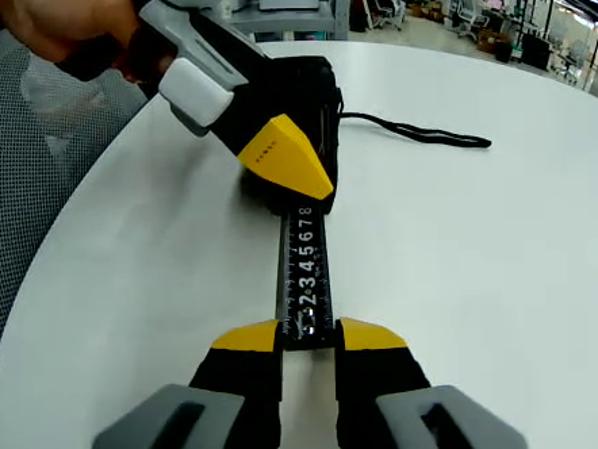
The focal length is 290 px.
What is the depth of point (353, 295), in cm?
14.1
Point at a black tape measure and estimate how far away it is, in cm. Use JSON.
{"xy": [305, 314], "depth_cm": 11.7}
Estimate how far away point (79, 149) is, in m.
0.240
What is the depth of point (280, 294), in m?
0.130
